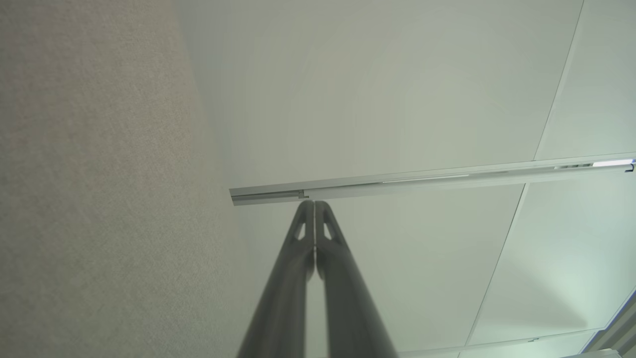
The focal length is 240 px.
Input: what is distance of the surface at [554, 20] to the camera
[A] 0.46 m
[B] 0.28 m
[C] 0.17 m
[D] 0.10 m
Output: [A] 0.46 m
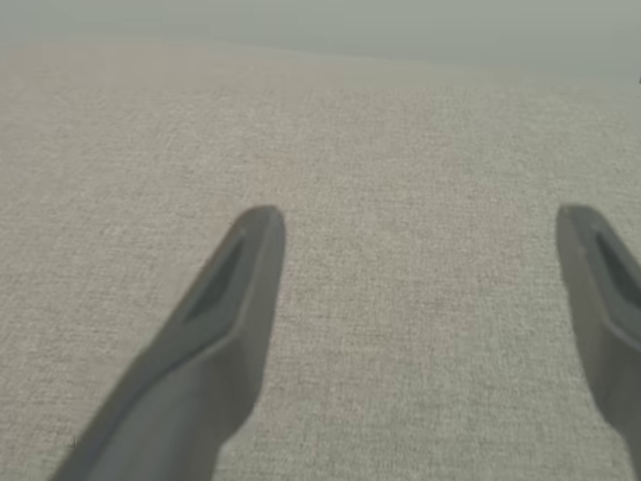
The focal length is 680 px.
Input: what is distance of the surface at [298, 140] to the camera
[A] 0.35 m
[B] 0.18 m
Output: [A] 0.35 m
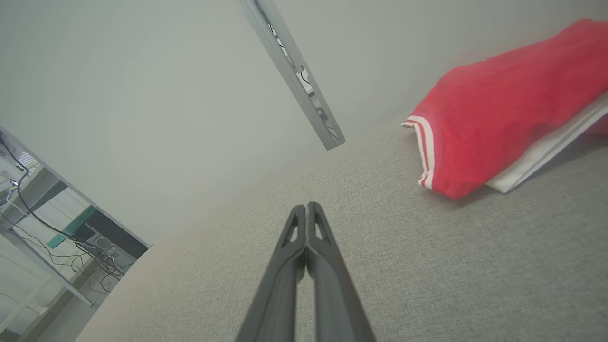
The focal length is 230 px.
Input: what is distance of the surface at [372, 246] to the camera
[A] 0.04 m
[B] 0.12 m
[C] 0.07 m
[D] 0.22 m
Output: [D] 0.22 m
